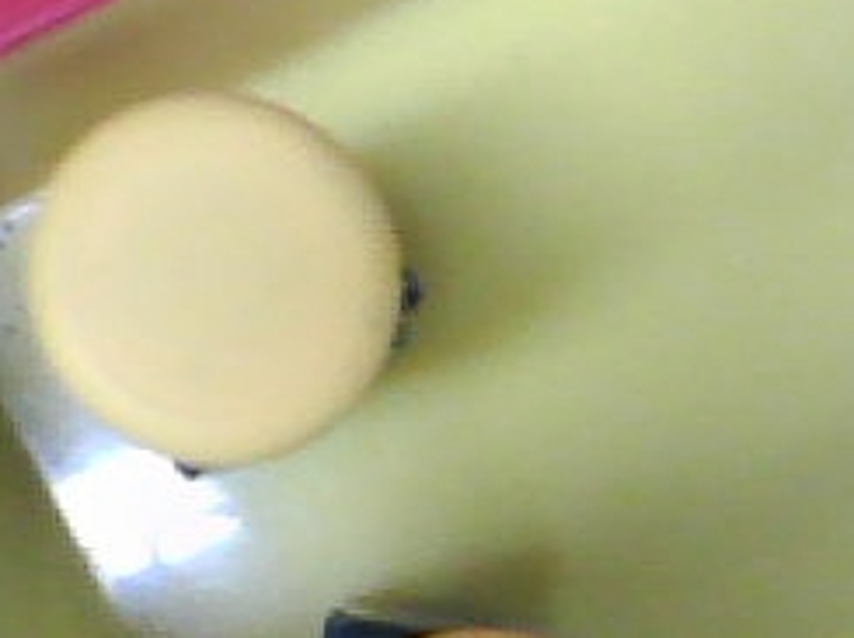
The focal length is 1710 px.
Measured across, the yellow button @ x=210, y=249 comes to 3.9 centimetres.
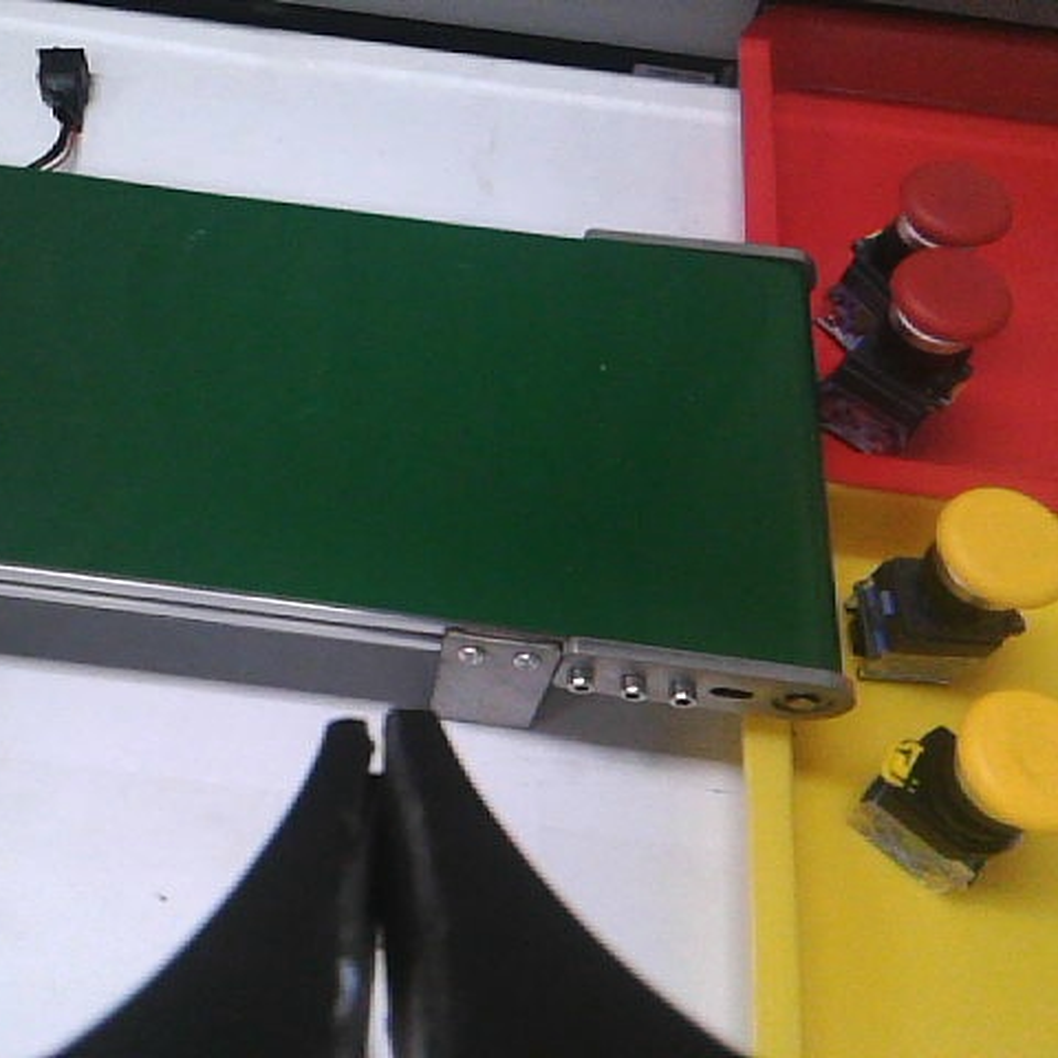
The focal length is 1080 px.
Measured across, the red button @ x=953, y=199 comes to 3.6 centimetres.
